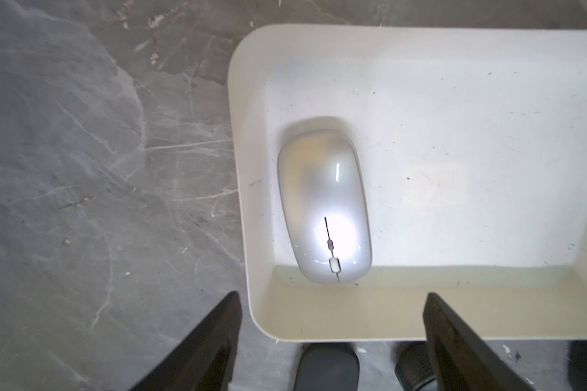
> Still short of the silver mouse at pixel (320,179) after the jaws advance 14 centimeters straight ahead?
No
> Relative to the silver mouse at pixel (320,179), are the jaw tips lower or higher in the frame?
Lower
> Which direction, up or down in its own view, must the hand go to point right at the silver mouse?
Up
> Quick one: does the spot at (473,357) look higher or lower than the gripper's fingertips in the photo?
Lower
